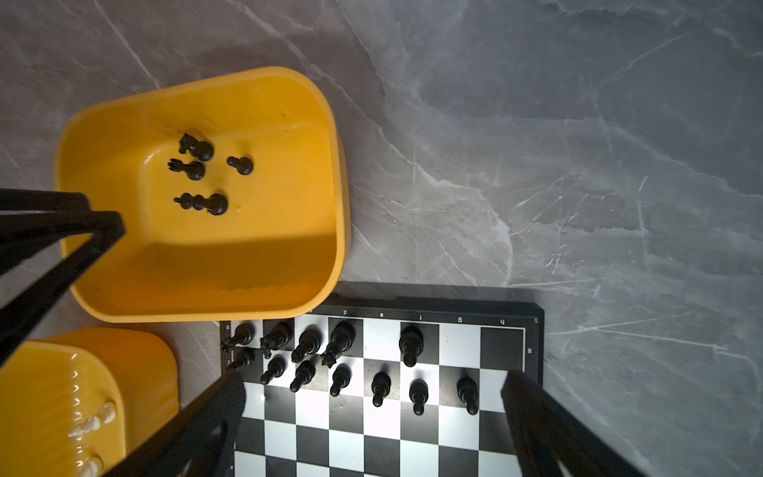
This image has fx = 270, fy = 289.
[request] Express the black pawn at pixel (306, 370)'s location in a fingertip-centered frame whose axes match the camera (x right, y down, z forward). Units: mm.
[reply] (-57, 64, 141)
[request] Assuming the axes x right, y down, z forward, what is the location of the black chessman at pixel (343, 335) in mm relative to the camera?
[reply] (-24, 81, 223)
